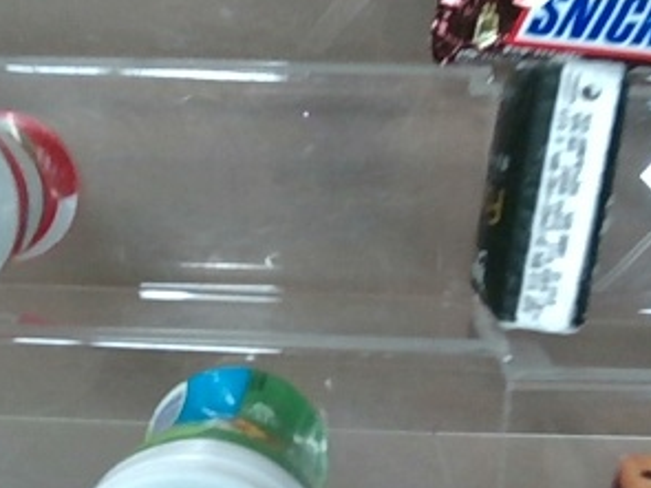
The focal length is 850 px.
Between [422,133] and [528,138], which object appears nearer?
[528,138]

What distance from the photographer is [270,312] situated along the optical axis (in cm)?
37.3

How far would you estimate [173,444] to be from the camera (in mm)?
171

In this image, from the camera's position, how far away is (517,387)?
0.24 m

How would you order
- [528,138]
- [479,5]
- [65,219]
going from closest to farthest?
1. [528,138]
2. [65,219]
3. [479,5]

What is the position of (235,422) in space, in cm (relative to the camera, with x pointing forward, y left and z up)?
(19.4, 2.1, -4.2)

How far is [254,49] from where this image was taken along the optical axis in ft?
1.23

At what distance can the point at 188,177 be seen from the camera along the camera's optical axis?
0.38 m

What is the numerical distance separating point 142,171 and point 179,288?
5.5 cm

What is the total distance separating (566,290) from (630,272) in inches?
5.88

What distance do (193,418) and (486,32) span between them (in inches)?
7.85

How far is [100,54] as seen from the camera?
0.38 metres

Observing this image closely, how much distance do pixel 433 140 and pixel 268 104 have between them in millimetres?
74

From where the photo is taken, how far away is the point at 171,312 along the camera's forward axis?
1.187 feet

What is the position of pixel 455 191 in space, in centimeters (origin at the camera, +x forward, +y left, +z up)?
(37.9, -5.7, 2.3)

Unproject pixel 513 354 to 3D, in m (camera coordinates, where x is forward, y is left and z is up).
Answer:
(0.251, -0.055, -0.033)

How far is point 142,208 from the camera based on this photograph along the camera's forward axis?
38.1cm

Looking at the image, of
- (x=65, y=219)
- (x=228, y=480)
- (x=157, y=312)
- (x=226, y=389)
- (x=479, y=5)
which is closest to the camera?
(x=228, y=480)

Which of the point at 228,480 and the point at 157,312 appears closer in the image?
the point at 228,480

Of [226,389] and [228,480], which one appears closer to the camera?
[228,480]

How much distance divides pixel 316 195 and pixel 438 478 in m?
0.16

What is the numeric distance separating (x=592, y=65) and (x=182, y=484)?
0.517ft

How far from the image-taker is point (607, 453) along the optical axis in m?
0.25
